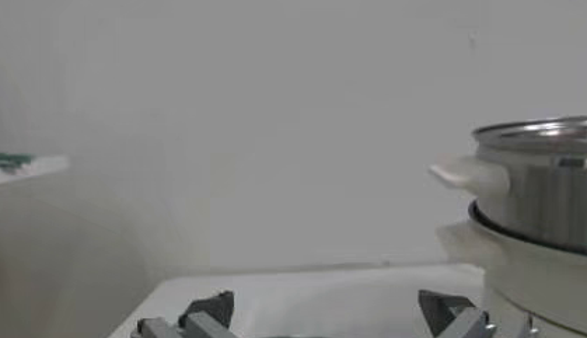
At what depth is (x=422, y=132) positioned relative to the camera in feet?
2.23

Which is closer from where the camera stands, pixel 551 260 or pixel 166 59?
pixel 551 260

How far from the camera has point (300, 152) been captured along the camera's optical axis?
0.70m

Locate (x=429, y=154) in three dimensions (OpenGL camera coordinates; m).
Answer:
(0.201, 0.020, -0.682)

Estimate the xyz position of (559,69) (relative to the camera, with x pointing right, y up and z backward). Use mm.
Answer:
(374, 139, -647)

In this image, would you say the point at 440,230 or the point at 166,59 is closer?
the point at 440,230

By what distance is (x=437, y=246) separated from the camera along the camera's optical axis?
2.292ft

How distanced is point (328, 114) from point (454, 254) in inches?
14.51

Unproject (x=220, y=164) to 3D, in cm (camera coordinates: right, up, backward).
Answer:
(-11.2, 0.6, -71.6)

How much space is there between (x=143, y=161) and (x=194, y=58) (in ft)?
0.59

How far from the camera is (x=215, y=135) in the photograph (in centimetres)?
71.1

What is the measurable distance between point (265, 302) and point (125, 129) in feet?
1.13

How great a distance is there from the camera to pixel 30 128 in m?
0.74

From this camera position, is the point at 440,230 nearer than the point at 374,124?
Yes

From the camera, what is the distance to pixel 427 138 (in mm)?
679

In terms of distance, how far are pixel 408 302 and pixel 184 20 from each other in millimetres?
506

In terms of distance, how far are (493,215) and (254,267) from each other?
457mm

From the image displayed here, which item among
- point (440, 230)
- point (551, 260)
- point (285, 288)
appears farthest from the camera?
point (285, 288)

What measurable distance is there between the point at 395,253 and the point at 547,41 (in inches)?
14.52

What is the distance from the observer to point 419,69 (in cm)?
66.7

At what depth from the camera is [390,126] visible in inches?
26.88

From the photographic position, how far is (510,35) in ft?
2.13

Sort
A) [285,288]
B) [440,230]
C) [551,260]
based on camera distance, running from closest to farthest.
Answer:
[551,260], [440,230], [285,288]
